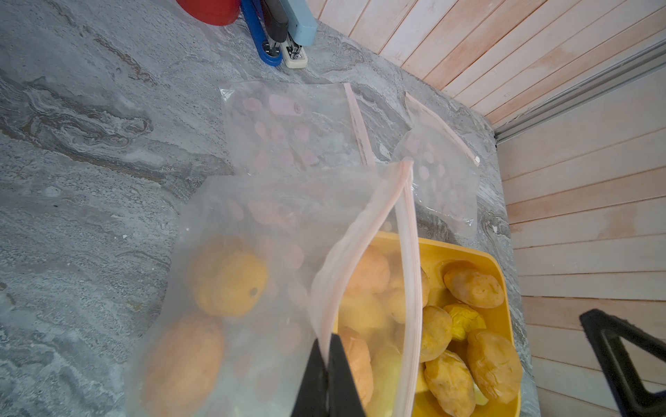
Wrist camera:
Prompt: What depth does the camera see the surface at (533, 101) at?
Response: 60.3 cm, roughly.

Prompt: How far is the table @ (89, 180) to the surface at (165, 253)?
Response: Best guess: 9.8 cm.

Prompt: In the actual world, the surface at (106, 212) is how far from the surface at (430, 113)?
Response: Best guess: 58.8 cm.

